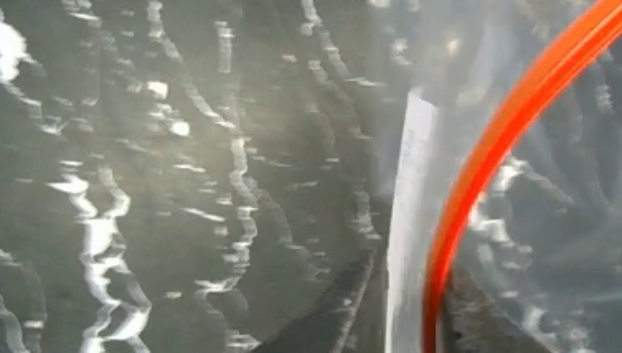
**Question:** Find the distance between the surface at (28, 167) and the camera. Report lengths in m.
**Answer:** Depth: 0.348 metres.

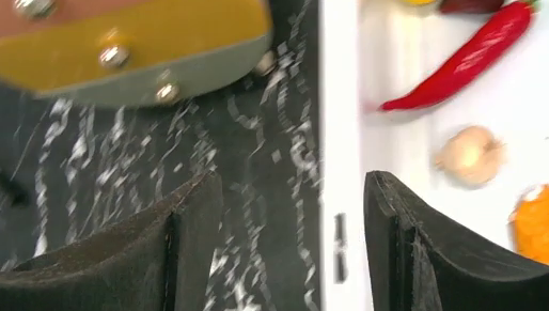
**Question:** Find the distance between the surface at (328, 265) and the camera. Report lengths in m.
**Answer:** Depth: 0.260 metres.

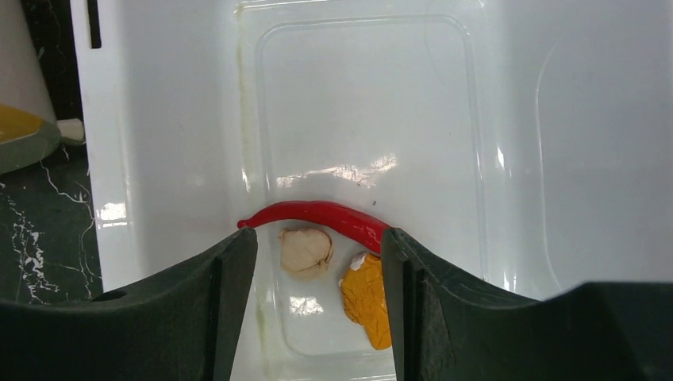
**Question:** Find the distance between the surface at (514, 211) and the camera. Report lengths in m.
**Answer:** Depth: 0.317 metres.

